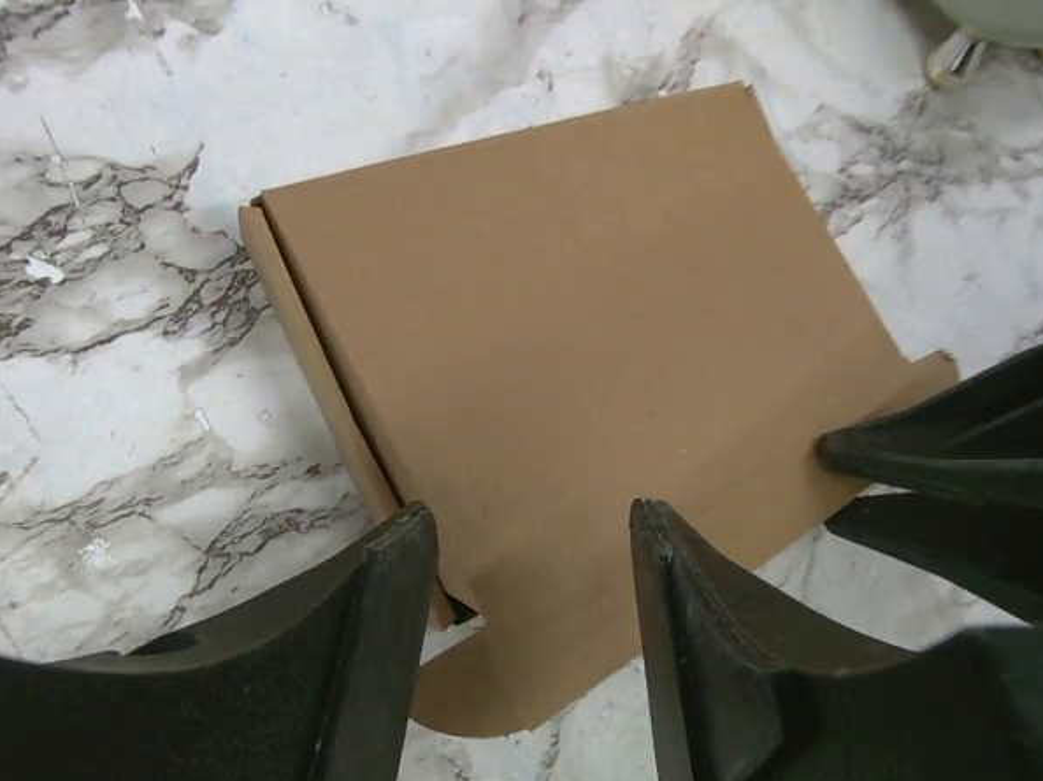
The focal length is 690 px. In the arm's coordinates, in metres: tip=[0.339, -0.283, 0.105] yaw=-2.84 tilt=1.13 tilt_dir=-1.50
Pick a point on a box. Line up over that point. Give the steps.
Box: pixel (557, 323)
Spot straight below the gripper: (470, 526)
Error right in the picture ≈ 0.027 m
Error up in the picture ≈ 0.063 m
Picture right, in the arm's axes = (cos(yaw), sin(yaw)) = (cos(-2.84), sin(-2.84)) = (-0.955, -0.297)
Picture up, in the arm's axes = (-sin(yaw), cos(yaw)) = (0.297, -0.955)
Move = error right · picture right + error up · picture up = 0.027 · (-0.955, -0.297) + 0.063 · (0.297, -0.955) = (-0.007, -0.068) m
Goal = tip + move = (0.339, -0.283) + (-0.007, -0.068) = (0.332, -0.351) m
Distance to move = √((-0.007)² + (-0.068)²) = 0.068 m
Lined up to begin with (within 0.02 m)? 0.068 ≥ 0.02, so no
